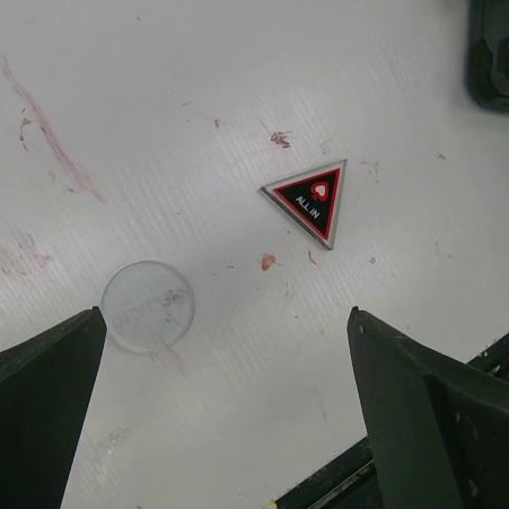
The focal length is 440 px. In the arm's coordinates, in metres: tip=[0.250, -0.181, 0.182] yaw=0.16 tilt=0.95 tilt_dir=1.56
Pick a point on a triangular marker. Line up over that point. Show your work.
Triangular marker: pixel (309, 195)
Going straight down, the gripper lands at: (178, 306)
Offset right in the picture ≈ 0.095 m
Offset up in the picture ≈ 0.081 m
Picture right, in the arm's axes = (cos(yaw), sin(yaw)) = (cos(0.16), sin(0.16)) = (0.987, 0.159)
Picture up, in the arm's axes = (-sin(yaw), cos(yaw)) = (-0.159, 0.987)
Move = offset right · picture right + offset up · picture up = 0.095 · (0.987, 0.159) + 0.081 · (-0.159, 0.987) = (0.081, 0.095) m
Target = tip + move = (0.250, -0.181) + (0.081, 0.095) = (0.331, -0.086) m
Distance to move = √(0.081² + 0.095²) = 0.125 m
Already lined up (within 0.02 m)? 0.125 ≥ 0.02, so no
